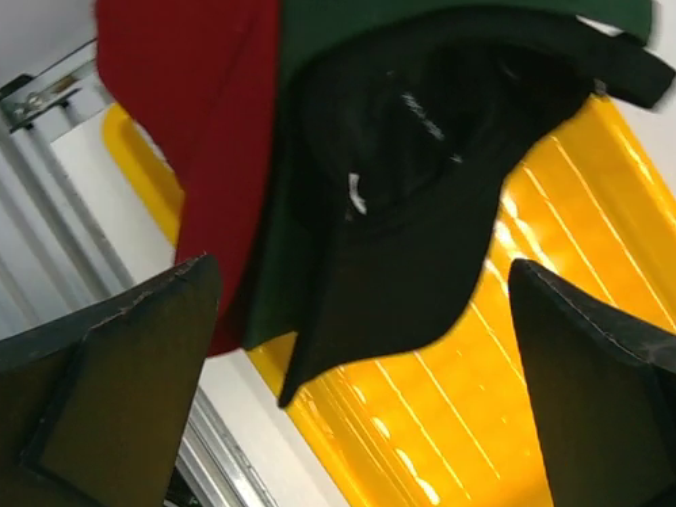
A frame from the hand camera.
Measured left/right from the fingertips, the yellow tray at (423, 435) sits 33 millimetres to the right.
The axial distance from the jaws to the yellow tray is 27 millimetres.
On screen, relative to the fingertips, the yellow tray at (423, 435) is lower.
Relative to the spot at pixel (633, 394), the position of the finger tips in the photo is higher.
